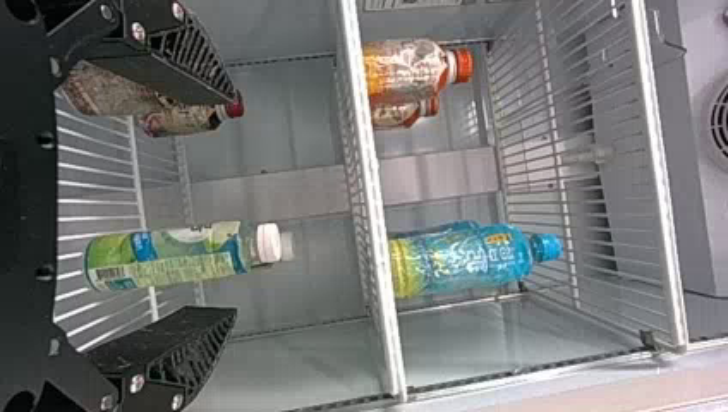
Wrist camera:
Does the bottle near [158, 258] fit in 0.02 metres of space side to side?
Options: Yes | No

No

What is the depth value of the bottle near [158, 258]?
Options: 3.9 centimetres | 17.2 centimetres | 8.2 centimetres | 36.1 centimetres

36.1 centimetres

